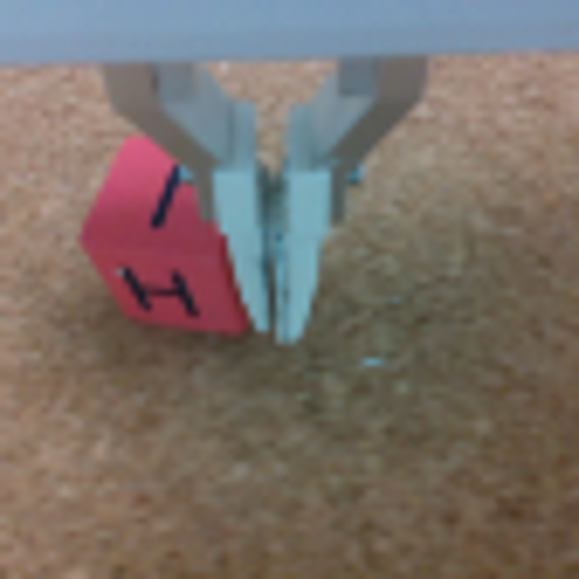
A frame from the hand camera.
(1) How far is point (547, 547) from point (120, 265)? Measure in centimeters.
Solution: 12.0
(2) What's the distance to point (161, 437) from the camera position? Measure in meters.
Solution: 0.178
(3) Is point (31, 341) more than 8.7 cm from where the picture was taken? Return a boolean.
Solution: True
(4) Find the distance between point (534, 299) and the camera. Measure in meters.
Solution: 0.192
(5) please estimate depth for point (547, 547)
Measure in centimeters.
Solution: 15.9
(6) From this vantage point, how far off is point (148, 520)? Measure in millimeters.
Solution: 167
